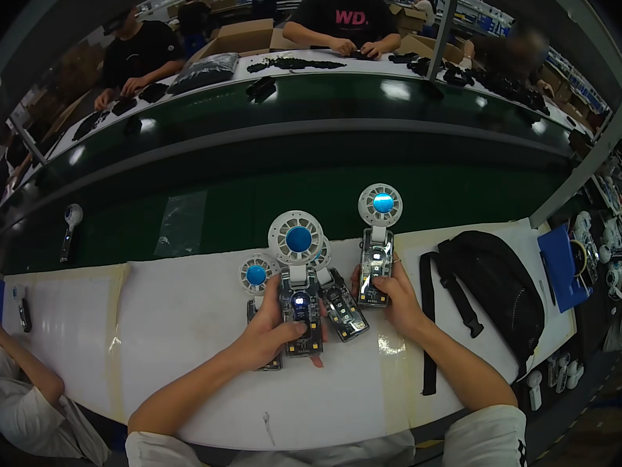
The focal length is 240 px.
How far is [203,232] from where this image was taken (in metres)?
0.423

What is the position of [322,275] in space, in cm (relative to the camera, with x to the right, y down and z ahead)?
(1.7, 6.0, 34.6)

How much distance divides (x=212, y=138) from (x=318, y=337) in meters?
0.665

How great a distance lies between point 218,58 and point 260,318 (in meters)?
1.021

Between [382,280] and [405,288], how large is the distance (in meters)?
0.033

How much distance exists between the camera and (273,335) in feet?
0.779

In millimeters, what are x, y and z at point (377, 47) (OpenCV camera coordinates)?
(292, -824, 807)

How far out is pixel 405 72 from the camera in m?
0.792

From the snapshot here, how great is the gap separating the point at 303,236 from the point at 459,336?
317 millimetres

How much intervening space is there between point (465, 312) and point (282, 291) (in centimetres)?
31.1

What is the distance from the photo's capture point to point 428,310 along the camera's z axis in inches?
13.63

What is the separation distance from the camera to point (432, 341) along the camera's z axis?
277mm

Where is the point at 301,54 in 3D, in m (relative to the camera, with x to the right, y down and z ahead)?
(-0.041, -0.786, 0.852)

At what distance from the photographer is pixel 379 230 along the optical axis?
32.8 centimetres

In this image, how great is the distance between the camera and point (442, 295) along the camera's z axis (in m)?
0.353

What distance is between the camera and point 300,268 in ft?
0.904

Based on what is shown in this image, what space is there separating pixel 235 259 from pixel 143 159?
0.535 metres

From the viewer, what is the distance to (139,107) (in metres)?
0.701
